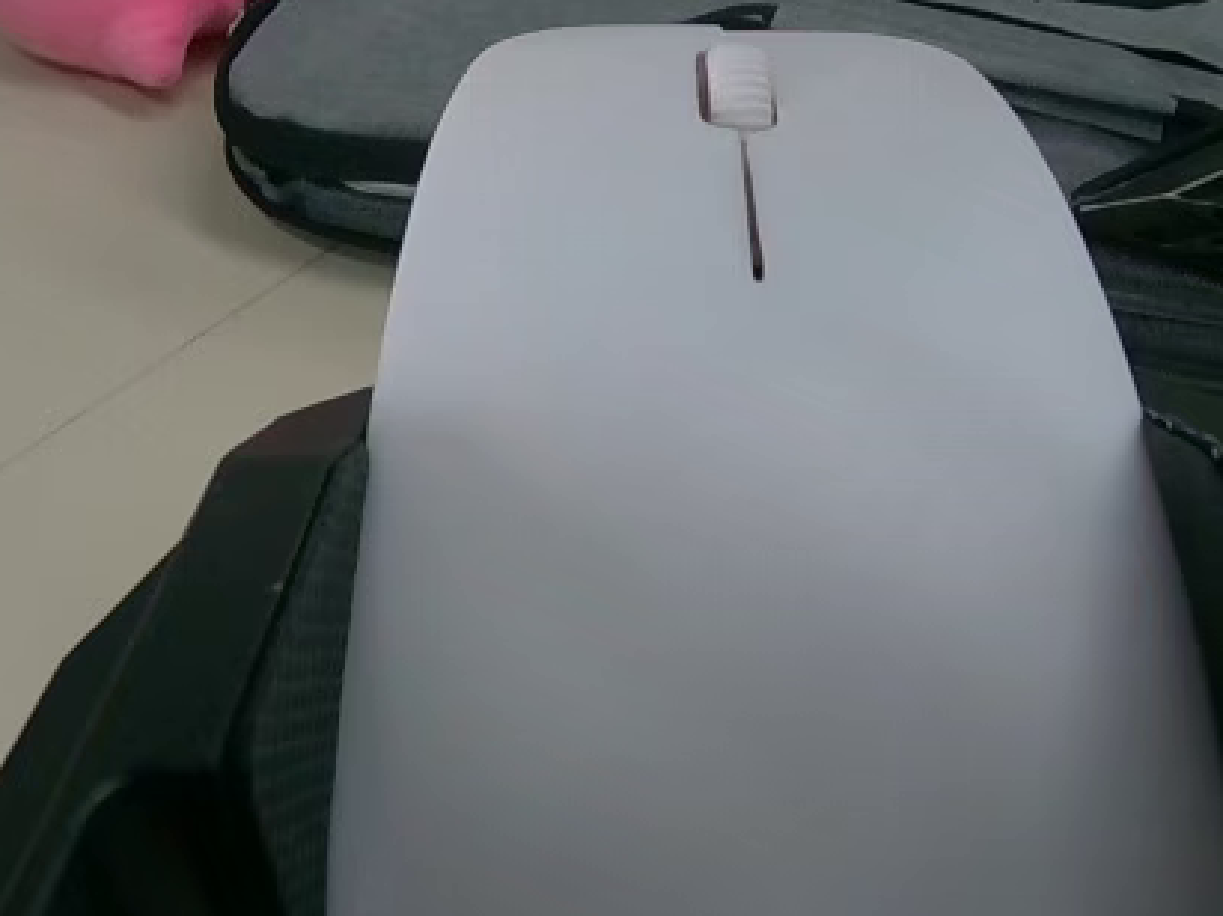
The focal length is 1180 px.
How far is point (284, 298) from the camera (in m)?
0.29
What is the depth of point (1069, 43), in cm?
30.9
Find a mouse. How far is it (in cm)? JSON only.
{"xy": [772, 700], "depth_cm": 7.2}
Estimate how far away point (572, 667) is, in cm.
7.2
